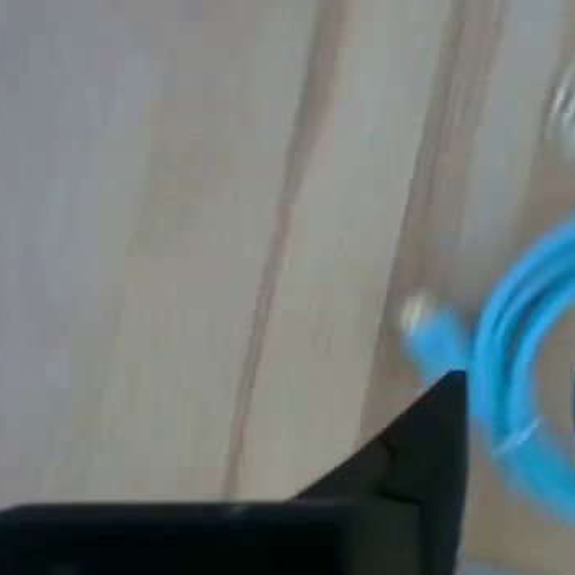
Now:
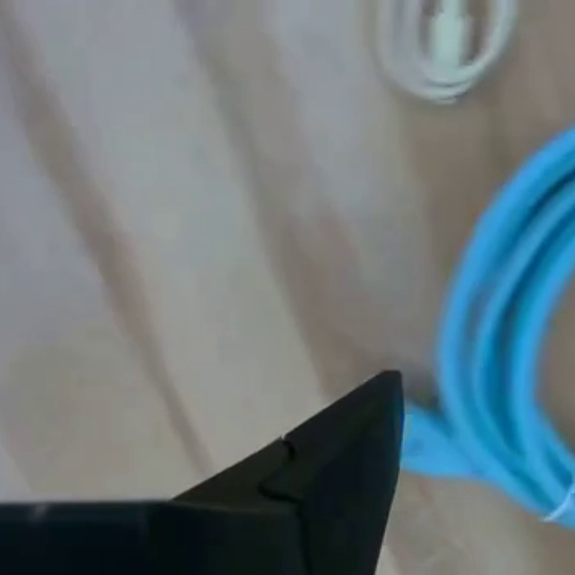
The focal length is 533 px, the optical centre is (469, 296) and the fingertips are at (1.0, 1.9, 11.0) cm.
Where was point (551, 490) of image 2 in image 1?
[511, 426]
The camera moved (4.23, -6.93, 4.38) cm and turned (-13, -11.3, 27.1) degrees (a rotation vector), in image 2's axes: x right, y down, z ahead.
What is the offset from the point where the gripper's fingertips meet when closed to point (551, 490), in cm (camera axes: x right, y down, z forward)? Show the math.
Match in image 1: (511, 426)
Lens distortion: small
Corrected for the turn = (511, 426) rotated by (13, 11.3, -27.1) degrees = (642, 251)
Shift in y = 251 - 490 = -239 px
Pixels from centre = 251 - 296 = -45 px
Depth = (focal length * move down - pixels from centre * move ahead) / shift = (533 * (-6.93) - (-45) * 4.38) / (-239) = (-3693.69 - (-197.1)) / (-239) = -3496.59 / (-239) = 14.6 cm
Right of the camera = (x - centre x) * depth / focal length = (551 - 469) * 14.6 / 533 = 2.2 cm
Down from the camera = (y - centre y) * depth / focal length = (490 - 296) * 14.6 / 533 = 5.3 cm
From the fingertips = (right, down, depth) - fingertips = (2.2, 5.3, 14.6) - (1.0, 1.9, 11.0) = (1.2, 3.4, 3.6) cm
Is that point where the fingertips would close? no
